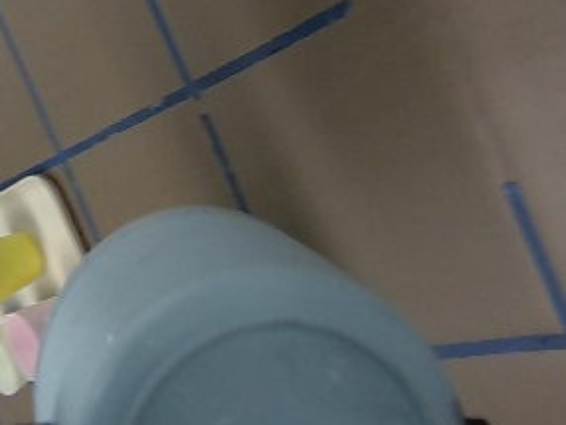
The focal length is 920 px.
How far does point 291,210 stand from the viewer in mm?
704

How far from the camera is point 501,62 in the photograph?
1.746ft

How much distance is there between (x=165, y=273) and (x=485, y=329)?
50.6 cm

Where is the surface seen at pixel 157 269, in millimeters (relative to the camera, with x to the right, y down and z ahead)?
(-20, 9, 146)

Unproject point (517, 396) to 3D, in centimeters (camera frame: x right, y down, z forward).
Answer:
(14.9, 11.7, 62.6)

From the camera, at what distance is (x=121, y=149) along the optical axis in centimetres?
82.9

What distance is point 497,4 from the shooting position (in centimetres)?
51.9

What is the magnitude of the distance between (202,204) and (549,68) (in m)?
0.34

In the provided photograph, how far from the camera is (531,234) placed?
0.57m

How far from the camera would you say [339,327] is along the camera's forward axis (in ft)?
0.44

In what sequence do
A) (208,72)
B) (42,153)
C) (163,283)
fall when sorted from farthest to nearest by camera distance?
(42,153)
(208,72)
(163,283)

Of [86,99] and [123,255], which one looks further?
[86,99]

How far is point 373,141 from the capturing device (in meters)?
0.62

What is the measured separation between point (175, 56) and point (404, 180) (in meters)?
0.22

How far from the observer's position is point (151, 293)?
0.14 m

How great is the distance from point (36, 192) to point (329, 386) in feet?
2.86

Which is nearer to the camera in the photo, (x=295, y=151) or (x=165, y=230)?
(x=165, y=230)

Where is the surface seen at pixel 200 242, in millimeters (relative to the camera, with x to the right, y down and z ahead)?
(-14, 5, 154)

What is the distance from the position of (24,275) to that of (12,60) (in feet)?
0.79

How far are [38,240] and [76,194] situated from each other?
0.383 feet

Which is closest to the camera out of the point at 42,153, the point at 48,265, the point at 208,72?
the point at 208,72

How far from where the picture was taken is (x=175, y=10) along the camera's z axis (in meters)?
0.70

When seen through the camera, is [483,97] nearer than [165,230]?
No
